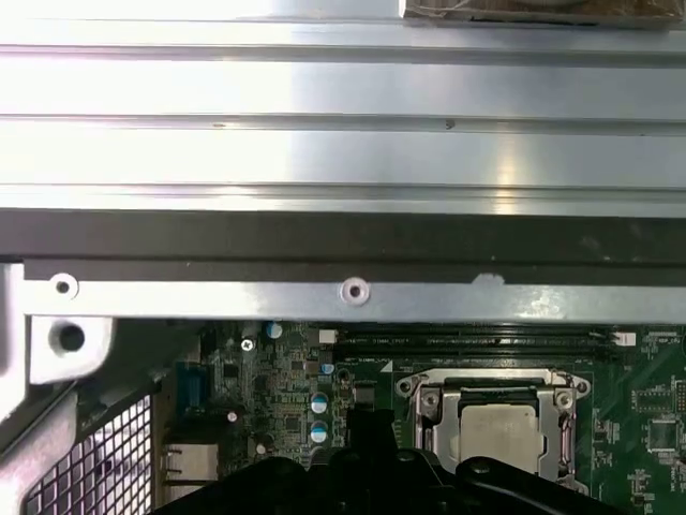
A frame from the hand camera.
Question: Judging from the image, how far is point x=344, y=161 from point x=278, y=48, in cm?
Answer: 7 cm

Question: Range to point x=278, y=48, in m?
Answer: 0.24 m

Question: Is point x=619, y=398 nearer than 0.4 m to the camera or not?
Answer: Yes

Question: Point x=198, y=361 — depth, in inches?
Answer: 9 in

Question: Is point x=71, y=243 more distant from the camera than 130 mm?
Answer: No

